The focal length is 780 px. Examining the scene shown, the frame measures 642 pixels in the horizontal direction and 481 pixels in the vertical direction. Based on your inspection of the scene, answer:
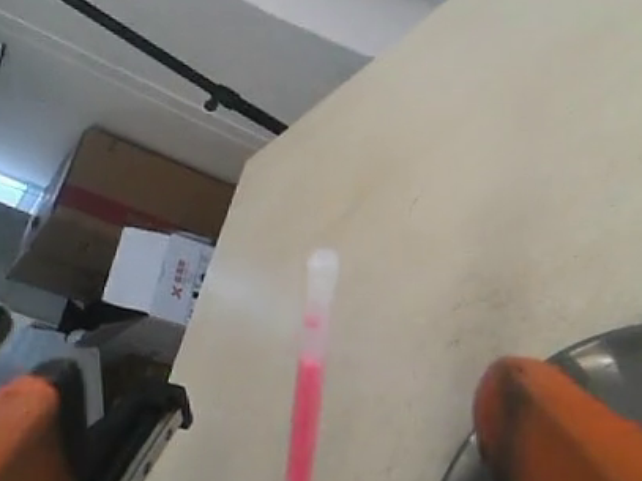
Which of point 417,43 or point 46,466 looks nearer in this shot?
point 46,466

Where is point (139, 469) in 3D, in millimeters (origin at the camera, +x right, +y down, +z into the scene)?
(-64, 81, 275)

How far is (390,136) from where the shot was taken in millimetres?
727

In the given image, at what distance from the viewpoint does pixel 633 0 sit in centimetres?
49.1

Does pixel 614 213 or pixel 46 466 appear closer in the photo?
pixel 46 466

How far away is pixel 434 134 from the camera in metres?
0.647

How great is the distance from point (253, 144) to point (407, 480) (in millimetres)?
1546

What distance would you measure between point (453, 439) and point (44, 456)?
0.381 m

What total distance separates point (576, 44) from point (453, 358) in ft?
0.738

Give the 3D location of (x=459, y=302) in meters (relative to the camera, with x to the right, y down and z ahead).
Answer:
(0.090, 0.041, 0.510)

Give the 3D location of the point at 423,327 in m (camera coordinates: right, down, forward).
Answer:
(0.069, 0.060, 0.533)

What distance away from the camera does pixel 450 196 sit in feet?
1.902

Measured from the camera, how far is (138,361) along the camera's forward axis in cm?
212.6

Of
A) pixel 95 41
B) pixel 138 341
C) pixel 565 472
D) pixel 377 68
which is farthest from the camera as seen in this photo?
pixel 138 341

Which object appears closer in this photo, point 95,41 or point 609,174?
point 609,174

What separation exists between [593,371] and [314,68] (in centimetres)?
96.8

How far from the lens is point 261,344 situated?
77.4cm

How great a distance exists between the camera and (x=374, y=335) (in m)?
0.588

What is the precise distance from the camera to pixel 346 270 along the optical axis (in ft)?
2.234

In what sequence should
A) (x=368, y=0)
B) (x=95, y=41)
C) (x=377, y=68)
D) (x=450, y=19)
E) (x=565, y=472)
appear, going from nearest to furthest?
(x=565, y=472)
(x=450, y=19)
(x=377, y=68)
(x=368, y=0)
(x=95, y=41)

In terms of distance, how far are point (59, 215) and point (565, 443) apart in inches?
83.25

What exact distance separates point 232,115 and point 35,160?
818 mm

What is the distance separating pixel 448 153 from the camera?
61.0 centimetres
